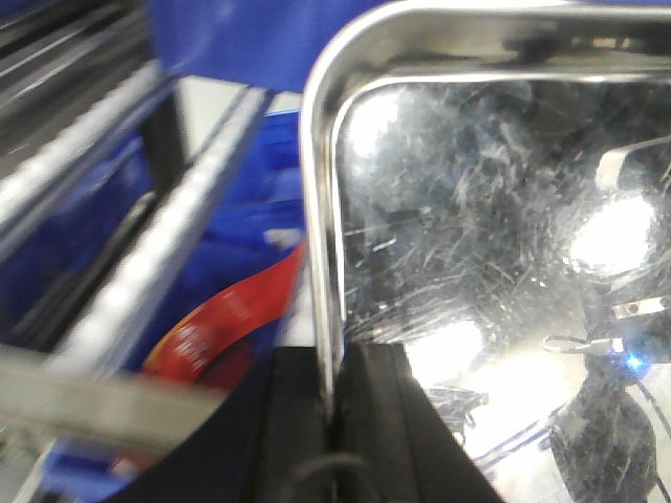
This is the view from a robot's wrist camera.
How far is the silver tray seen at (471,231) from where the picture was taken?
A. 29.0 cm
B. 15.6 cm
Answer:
B. 15.6 cm
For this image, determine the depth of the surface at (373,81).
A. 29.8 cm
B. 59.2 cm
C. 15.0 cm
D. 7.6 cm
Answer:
C. 15.0 cm
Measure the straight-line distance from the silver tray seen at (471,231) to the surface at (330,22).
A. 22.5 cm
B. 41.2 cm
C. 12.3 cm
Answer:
B. 41.2 cm
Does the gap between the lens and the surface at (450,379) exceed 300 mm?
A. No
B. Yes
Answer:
A. No
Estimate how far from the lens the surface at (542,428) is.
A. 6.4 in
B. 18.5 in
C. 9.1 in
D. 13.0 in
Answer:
A. 6.4 in
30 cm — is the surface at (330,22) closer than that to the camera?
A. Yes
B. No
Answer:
B. No
